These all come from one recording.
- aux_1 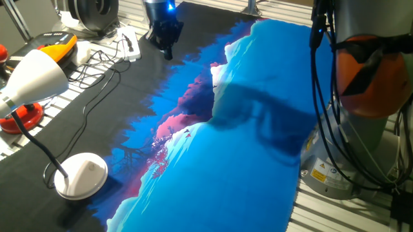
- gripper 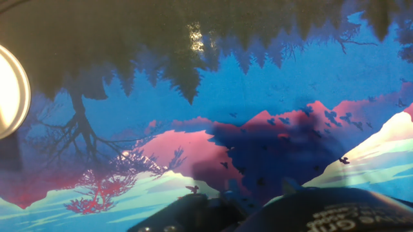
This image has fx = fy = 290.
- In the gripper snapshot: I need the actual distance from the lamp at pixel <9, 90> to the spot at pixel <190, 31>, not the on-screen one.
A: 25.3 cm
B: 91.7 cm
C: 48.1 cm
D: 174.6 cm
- A
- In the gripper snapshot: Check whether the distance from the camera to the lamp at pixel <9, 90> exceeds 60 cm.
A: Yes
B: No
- B
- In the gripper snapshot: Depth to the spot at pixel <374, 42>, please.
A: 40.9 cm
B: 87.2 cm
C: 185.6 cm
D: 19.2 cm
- A
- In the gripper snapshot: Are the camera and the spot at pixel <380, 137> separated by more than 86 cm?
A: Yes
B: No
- B
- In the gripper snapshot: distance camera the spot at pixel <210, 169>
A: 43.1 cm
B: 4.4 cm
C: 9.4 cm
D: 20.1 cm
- A
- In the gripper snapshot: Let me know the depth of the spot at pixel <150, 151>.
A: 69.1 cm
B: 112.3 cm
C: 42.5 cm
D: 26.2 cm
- C
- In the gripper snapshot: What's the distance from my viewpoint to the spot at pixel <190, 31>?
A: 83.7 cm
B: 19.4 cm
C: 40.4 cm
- C
